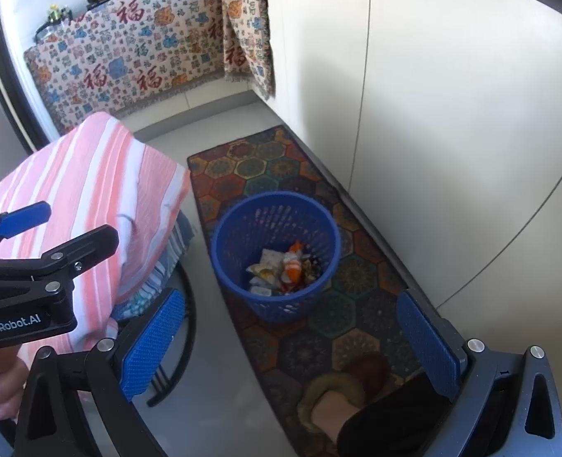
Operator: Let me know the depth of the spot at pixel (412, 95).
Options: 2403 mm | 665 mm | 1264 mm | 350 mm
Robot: 350 mm
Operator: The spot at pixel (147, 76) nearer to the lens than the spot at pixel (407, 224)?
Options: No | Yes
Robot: No
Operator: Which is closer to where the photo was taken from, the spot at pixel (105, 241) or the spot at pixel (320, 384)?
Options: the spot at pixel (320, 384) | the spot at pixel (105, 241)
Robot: the spot at pixel (105, 241)
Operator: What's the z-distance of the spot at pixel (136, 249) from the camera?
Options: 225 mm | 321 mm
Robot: 321 mm
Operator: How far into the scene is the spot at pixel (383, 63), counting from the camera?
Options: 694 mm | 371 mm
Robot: 371 mm
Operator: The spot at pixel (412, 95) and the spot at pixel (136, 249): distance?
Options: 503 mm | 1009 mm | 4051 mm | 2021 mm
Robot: 503 mm
